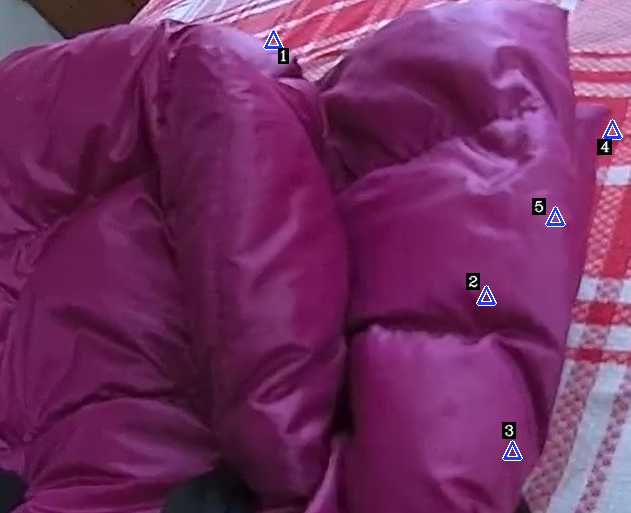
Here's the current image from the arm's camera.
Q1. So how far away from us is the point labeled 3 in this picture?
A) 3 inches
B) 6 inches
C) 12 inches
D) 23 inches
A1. A

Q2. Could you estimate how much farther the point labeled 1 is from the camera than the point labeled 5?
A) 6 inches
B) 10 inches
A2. B

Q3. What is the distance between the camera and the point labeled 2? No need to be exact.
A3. 4 inches

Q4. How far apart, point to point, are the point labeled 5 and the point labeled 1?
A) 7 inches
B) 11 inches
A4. B

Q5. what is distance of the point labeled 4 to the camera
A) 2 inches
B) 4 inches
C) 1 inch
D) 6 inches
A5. D

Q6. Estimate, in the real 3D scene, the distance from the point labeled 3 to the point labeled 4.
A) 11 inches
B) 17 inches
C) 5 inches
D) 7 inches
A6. C

